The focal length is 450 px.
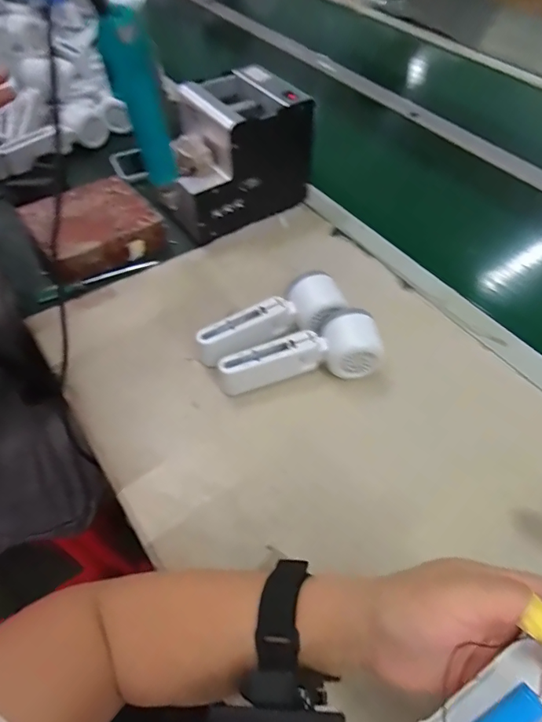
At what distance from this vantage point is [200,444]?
1.394ft

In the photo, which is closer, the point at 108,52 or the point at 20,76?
the point at 108,52

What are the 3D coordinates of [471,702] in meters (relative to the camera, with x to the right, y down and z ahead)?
(0.106, 0.180, 0.236)

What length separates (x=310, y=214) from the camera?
63.2cm

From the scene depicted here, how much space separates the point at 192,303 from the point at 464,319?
32.4 centimetres

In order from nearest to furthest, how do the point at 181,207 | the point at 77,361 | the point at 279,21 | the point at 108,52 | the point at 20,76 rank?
the point at 108,52
the point at 77,361
the point at 181,207
the point at 20,76
the point at 279,21

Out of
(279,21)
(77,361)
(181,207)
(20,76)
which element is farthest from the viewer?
(279,21)

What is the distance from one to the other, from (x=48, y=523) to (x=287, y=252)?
45.1cm

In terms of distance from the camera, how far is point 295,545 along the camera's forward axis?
1.208 feet

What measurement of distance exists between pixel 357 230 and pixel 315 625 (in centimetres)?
49.7

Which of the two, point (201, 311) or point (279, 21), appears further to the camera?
point (279, 21)

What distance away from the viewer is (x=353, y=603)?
0.252m

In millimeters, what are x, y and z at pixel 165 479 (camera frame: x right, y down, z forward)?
(-95, 107, 403)

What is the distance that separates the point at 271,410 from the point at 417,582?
0.231 m

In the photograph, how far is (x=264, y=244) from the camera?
59.6 cm

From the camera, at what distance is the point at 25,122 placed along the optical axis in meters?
0.683

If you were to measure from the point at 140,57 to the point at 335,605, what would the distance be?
0.456 meters

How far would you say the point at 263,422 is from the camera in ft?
1.446

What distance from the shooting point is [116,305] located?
534 millimetres

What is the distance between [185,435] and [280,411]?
0.313 feet

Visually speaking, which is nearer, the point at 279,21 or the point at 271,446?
the point at 271,446

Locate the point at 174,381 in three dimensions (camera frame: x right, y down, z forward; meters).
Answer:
(-0.101, 0.021, 0.471)

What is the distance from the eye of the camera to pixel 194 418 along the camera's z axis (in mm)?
443
